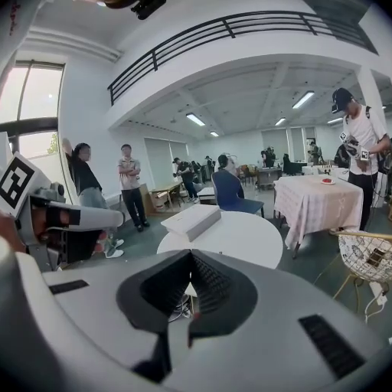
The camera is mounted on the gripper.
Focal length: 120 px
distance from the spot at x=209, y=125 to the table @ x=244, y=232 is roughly 4.99 metres
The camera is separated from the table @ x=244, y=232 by 0.44 metres.
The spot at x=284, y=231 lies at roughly 1.33 metres from the camera.
